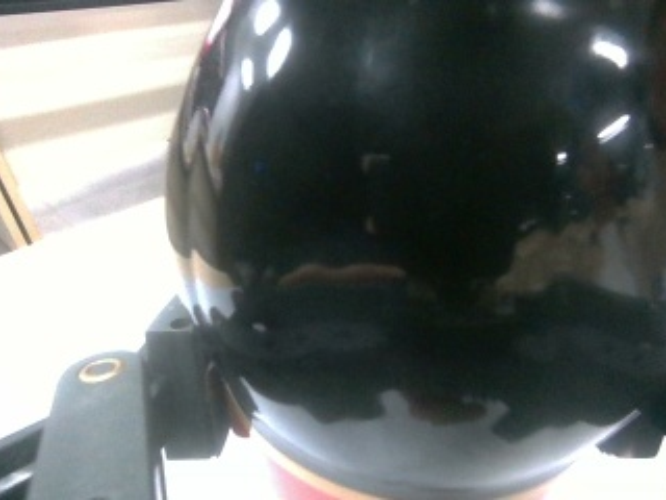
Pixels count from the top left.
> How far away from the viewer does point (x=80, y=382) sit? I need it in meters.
The camera is 0.071 metres from point (x=80, y=382).
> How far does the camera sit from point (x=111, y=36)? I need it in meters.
The depth is 1.272 metres.
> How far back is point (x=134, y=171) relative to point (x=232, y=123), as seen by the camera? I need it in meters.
Roughly 1.523 metres farther from the camera.
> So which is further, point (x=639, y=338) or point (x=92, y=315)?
The more distant is point (x=92, y=315).
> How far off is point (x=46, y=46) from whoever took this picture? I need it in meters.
Point (x=46, y=46) sits about 1.171 metres away.
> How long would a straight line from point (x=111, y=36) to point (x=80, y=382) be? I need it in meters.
Straight line: 1.465 metres.
